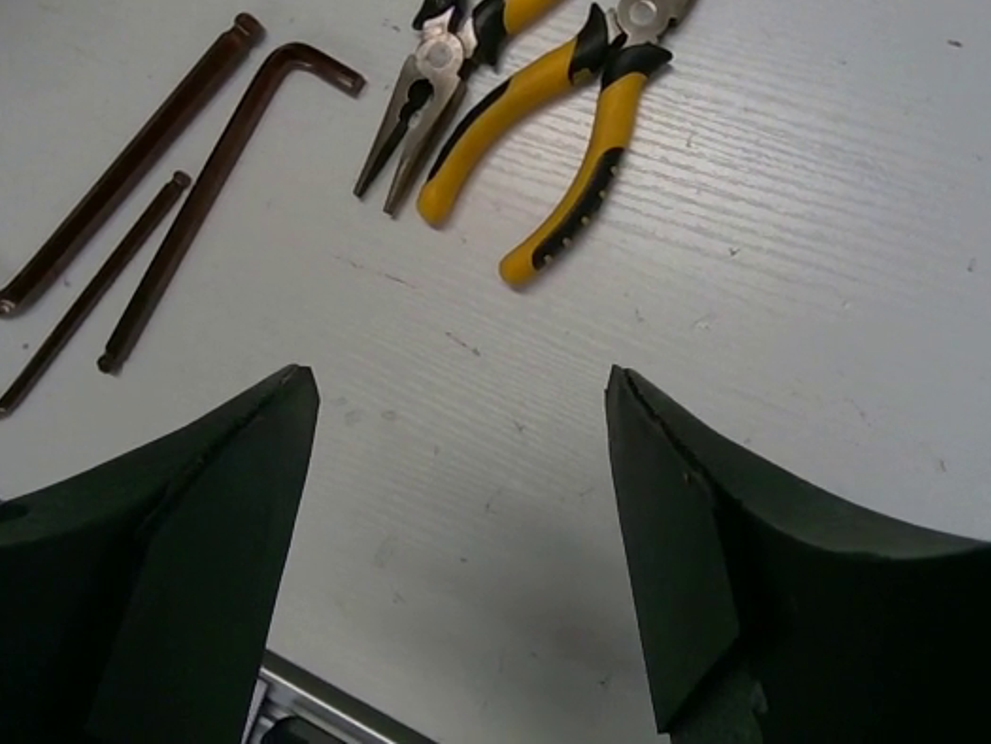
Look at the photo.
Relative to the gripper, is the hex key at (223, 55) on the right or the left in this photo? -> Left
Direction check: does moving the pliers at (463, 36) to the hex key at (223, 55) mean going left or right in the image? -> Left
